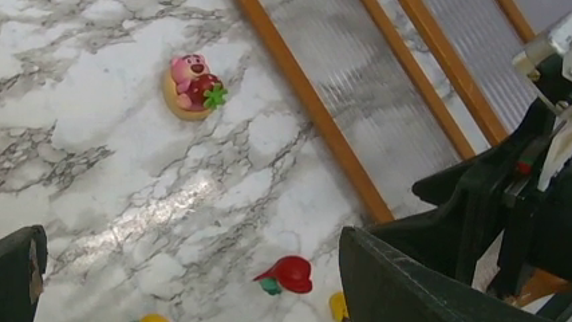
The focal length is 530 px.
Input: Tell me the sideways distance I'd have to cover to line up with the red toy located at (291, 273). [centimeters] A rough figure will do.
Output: right 8cm
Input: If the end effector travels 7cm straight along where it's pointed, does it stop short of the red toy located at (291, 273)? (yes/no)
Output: yes
